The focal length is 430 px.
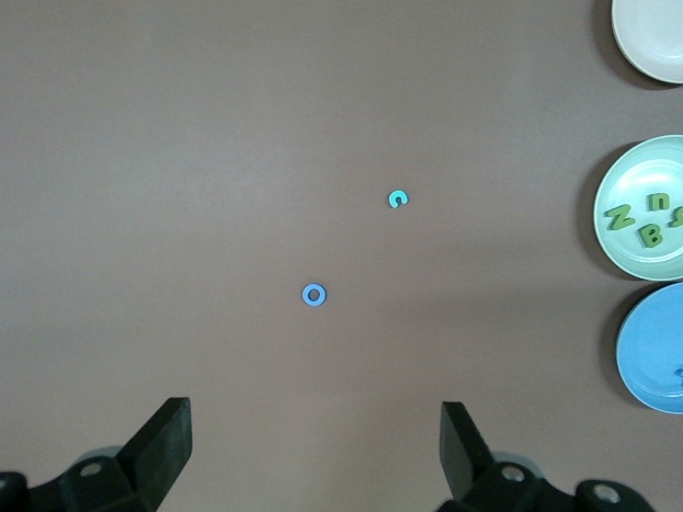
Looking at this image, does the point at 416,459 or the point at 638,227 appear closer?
the point at 638,227

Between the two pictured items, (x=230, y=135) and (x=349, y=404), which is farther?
(x=349, y=404)

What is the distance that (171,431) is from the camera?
0.134 m

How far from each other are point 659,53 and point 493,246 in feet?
1.103

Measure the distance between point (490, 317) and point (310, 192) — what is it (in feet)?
1.052

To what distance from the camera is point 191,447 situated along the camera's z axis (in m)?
0.154

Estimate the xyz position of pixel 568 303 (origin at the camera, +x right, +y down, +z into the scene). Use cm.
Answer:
(33.3, 6.9, 61.9)

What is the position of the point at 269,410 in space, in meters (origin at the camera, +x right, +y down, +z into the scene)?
(-0.111, 0.238, 0.649)

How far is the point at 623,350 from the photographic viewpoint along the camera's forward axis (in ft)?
2.004

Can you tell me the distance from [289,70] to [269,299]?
326 mm

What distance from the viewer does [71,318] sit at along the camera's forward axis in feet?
2.100

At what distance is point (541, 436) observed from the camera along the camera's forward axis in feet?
2.112

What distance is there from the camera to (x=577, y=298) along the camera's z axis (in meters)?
0.618

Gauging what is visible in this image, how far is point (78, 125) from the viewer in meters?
0.605

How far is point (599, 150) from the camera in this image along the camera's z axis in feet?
1.941

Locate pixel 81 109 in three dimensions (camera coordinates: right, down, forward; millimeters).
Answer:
(-369, -209, 603)

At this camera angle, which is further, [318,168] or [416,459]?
[416,459]

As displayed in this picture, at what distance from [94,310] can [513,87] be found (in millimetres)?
689

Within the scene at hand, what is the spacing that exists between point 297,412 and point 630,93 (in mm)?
662

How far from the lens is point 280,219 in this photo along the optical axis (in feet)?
2.016

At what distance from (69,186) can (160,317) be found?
9.06 inches
